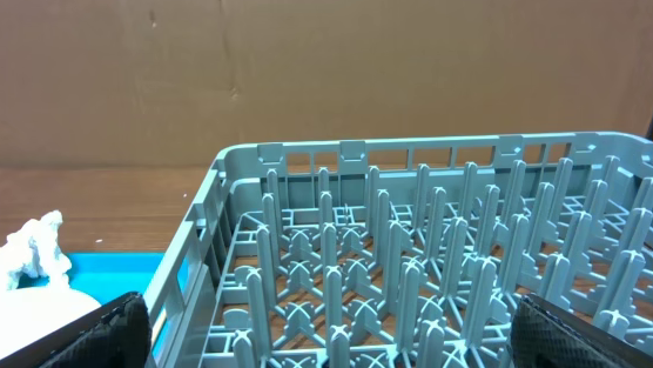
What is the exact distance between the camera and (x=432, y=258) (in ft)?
1.25

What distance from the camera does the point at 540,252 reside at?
40.4 cm

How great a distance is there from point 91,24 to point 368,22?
39.6 cm

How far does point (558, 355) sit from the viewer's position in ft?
0.25

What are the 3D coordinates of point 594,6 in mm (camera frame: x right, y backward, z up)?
(373, -515, 247)

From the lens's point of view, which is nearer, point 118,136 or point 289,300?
point 289,300

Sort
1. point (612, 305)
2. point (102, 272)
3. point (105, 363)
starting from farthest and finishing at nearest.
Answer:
point (102, 272)
point (612, 305)
point (105, 363)

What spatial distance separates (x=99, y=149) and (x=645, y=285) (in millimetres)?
745

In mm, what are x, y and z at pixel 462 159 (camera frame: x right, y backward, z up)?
(181, -506, 33)

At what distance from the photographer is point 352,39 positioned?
542mm

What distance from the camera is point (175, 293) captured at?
249 mm

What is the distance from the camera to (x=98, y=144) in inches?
24.59

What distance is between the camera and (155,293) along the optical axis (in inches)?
8.85

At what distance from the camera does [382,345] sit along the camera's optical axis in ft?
0.94

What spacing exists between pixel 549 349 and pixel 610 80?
64.2 cm

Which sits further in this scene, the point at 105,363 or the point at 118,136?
the point at 118,136

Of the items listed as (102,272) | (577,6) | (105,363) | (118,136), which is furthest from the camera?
(118,136)

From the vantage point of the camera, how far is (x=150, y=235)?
0.46m

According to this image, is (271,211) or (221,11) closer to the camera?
(271,211)

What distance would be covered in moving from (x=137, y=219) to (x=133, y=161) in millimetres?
185

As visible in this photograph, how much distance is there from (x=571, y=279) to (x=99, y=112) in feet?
2.19

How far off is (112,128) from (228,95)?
0.664 ft

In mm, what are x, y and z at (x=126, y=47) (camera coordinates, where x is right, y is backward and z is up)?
(-293, -551, 200)
